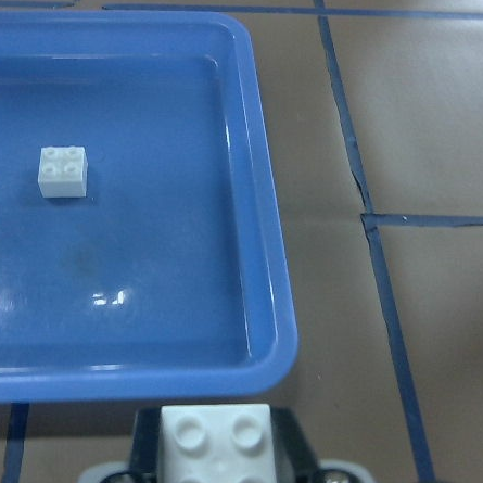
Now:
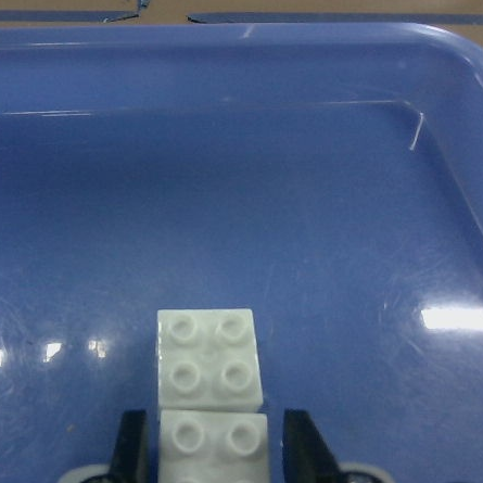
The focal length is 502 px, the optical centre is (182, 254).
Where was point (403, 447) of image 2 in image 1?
[148, 211]
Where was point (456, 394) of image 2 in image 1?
[182, 193]
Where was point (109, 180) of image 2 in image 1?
[39, 94]
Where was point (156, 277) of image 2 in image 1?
[54, 138]
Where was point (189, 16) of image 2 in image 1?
[103, 6]
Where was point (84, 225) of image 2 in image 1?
[23, 114]
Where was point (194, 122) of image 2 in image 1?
[90, 65]
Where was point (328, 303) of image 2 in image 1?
[134, 153]
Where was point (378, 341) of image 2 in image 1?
[152, 170]
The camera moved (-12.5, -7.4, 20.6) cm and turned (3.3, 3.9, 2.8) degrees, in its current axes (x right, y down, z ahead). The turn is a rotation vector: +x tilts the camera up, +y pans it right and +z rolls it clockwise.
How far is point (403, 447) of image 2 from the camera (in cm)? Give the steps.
In image 1: (148, 211)
Lens distortion: small
Corrected for the turn = (148, 211) rotated by (-3.3, -3.9, -2.8) degrees = (112, 242)
Shift in x = 112 - 403 = -291 px
Pixels from centre = 112 - 182 = -70 px
Depth = (focal length * move right - pixels from centre * move ahead) / shift = (502 * (-12.5) - (-70) * 20.6) / (-291) = (-6275 - (-1442)) / (-291) = -4833 / (-291) = 16.6 cm
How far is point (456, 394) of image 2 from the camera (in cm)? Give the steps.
In image 1: (182, 193)
Lens distortion: small
Corrected for the turn = (182, 193) rotated by (-3.3, -3.9, -2.8) degrees = (146, 223)
Shift in x = 146 - 456 = -310 px
Pixels from centre = 146 - 182 = -36 px
Depth = (focal length * move right - pixels from centre * move ahead) / shift = (502 * (-12.5) - (-36) * 20.6) / (-310) = (-6275 - (-741.6)) / (-310) = -5533.4 / (-310) = 17.8 cm
